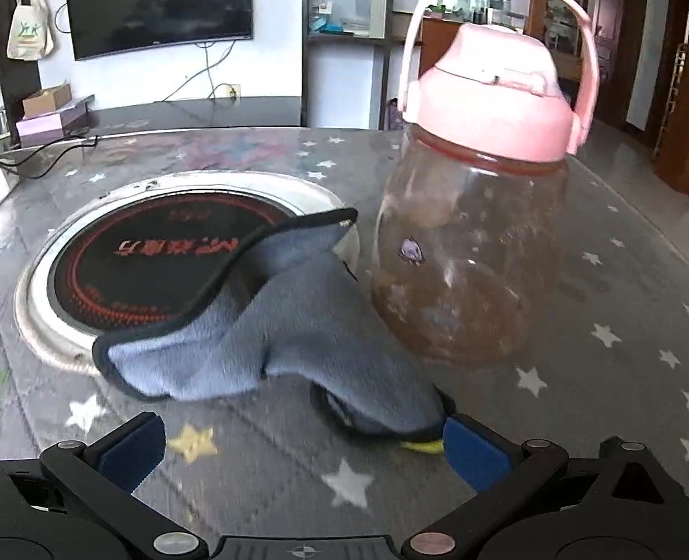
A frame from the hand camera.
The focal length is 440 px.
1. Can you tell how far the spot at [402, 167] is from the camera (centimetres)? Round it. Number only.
25
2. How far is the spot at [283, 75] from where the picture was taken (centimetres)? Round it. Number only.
228
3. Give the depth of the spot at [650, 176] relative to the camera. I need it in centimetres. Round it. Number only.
326
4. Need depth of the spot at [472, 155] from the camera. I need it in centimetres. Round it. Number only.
21
